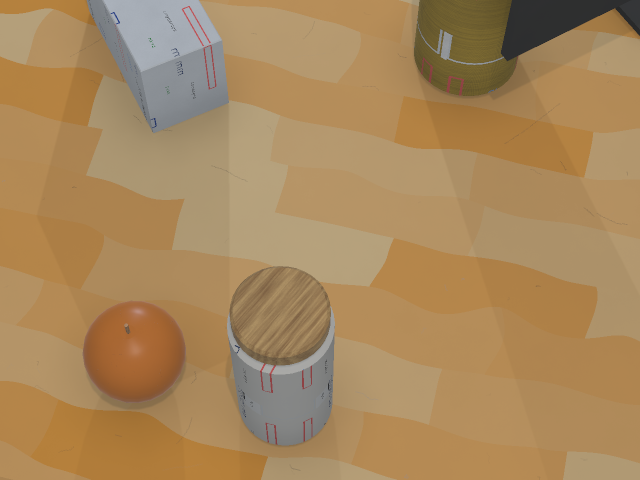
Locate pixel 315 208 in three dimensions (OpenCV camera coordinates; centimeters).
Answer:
(-0.3, -2.3, 88.7)

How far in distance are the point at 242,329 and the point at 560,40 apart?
16.48 inches

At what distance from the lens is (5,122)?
923 mm

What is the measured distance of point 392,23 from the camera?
96.9cm

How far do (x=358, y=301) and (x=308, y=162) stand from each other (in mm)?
120

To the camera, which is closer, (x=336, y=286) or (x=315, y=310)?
(x=315, y=310)

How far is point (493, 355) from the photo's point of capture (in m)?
0.832

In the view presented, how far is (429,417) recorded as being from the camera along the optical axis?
0.810 metres

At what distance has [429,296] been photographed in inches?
33.59

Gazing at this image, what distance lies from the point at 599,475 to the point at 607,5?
0.325 meters

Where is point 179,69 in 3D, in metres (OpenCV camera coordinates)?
(-0.100, -0.121, 0.869)

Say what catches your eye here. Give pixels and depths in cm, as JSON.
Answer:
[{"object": "jar", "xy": [282, 354], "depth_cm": 67.5}]

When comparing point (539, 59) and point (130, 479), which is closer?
point (130, 479)

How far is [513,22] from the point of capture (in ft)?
2.663

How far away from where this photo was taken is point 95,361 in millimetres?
774

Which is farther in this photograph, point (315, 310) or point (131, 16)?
point (131, 16)

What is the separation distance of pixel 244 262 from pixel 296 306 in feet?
0.601

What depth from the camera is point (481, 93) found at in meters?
0.928
